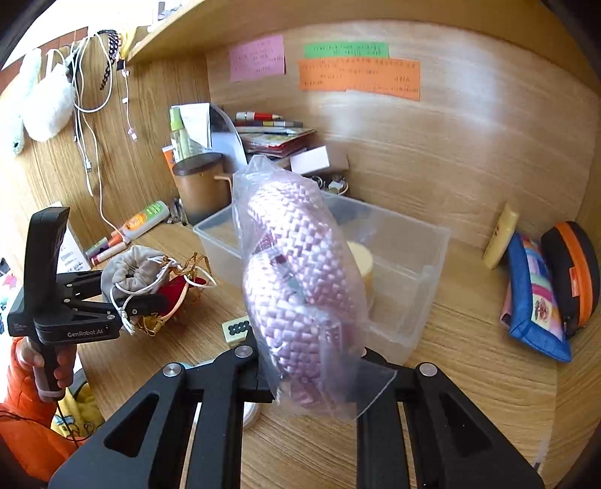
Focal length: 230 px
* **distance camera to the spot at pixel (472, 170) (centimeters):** 25.7
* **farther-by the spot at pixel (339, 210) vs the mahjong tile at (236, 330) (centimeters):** 9.1
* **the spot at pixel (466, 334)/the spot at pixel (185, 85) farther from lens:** spot at pixel (185, 85)
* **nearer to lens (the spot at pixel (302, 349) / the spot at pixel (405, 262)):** spot at pixel (302, 349)
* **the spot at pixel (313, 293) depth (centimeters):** 6.7
